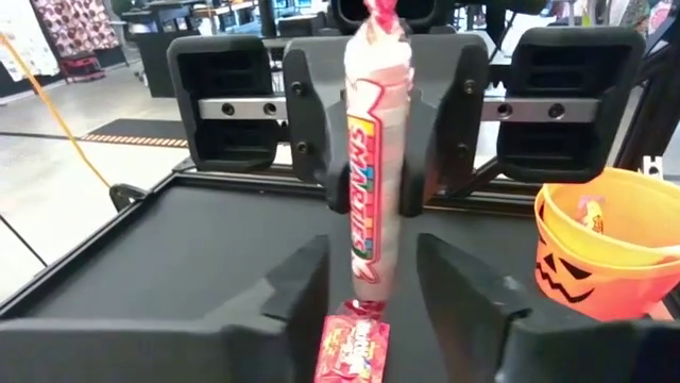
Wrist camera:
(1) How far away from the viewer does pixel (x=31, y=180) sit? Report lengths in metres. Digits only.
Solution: 2.509
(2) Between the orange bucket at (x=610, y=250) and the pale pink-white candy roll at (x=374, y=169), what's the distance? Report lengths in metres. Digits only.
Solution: 0.321
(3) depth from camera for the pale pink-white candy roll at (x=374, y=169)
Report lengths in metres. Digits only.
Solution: 0.073
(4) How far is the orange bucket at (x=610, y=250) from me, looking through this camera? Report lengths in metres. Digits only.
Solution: 0.295
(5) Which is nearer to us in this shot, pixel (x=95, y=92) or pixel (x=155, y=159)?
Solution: pixel (x=155, y=159)
